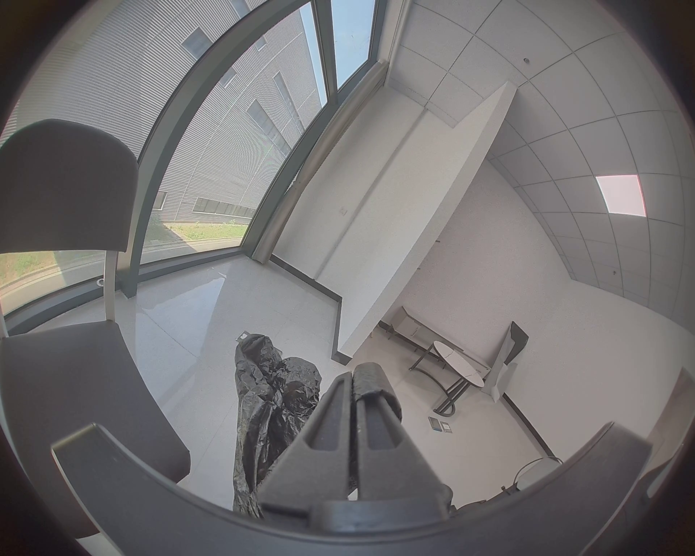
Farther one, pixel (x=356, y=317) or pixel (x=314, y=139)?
pixel (x=314, y=139)
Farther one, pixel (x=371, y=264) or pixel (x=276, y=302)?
pixel (x=371, y=264)
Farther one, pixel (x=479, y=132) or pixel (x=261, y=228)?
pixel (x=261, y=228)
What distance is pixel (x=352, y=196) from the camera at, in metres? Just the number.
2.24
